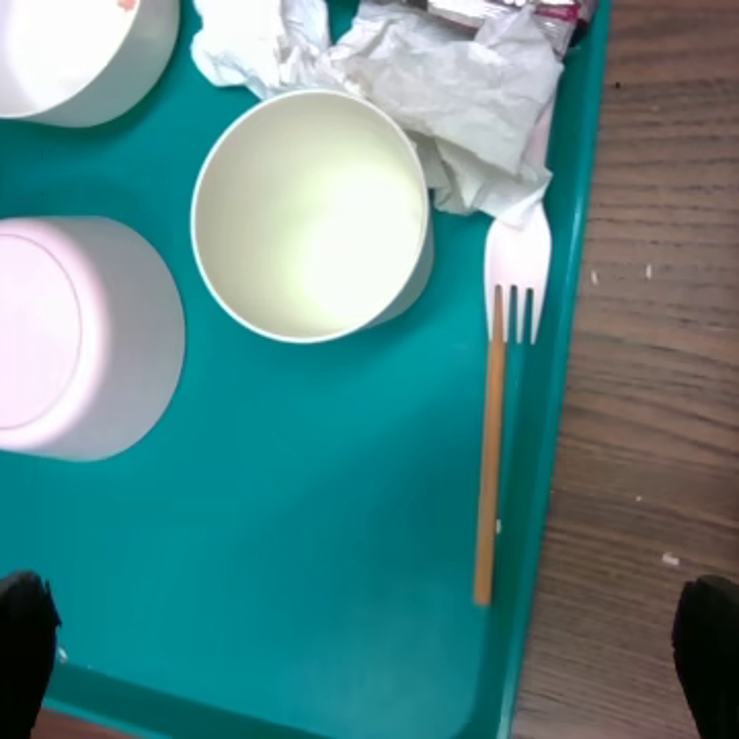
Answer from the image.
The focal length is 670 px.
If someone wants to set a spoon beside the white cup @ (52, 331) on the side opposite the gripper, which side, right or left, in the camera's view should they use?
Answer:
left
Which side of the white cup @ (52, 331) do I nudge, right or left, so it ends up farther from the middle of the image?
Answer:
right
